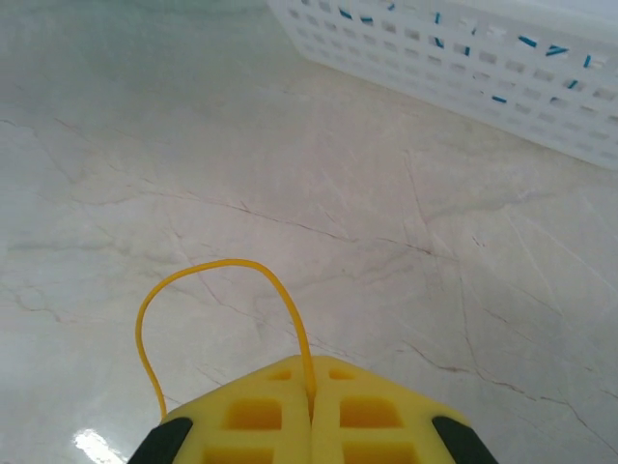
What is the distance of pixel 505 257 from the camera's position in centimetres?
17.8

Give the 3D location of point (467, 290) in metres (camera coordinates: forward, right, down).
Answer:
(0.175, 0.076, 0.026)

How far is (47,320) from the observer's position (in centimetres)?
19.8

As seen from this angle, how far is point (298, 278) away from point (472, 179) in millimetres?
102

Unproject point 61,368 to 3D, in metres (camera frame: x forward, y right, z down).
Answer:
(0.188, -0.122, 0.068)

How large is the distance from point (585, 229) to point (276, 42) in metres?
0.206

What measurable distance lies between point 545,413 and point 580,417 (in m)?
0.013

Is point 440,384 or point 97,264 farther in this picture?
point 97,264

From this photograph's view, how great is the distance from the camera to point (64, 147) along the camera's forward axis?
239mm

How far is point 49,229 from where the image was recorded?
218 mm

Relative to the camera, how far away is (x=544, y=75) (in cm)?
13.8

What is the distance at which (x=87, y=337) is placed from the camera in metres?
0.192

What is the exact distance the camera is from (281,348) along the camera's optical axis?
17.7 cm

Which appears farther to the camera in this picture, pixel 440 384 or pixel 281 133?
pixel 281 133

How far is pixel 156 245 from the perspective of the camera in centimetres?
20.5

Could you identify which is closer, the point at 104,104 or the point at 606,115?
the point at 606,115

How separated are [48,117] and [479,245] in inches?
10.86
